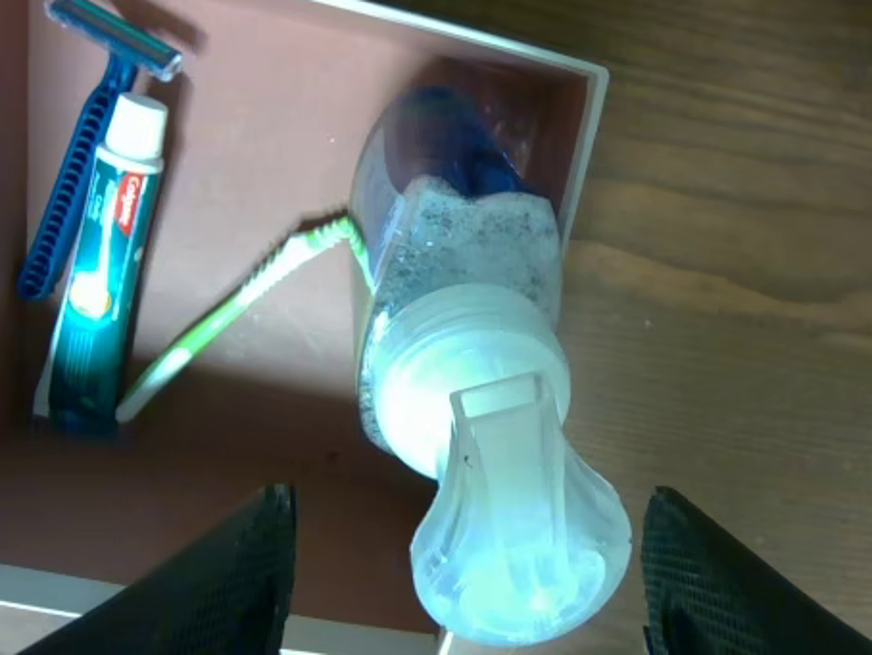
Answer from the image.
Shift needed to aim at the blue razor, excluding any forward motion? In cm, please. Round it. Reply in plain English.
Jog 11 cm to the left and 6 cm up.

If we only count the gripper's forward direction, how far is the green toothbrush from the fingertips? In cm, please. Round it. Reply in plain English.
15 cm from the fingertips.

Along the gripper's pointing direction, how far is the fingertip plane from the blue razor? In cm, please. Round it. Reply in plain English.
14 cm.

The green toothbrush is on the left or the right of the end effector? Reply in plain English.
I'd say left.

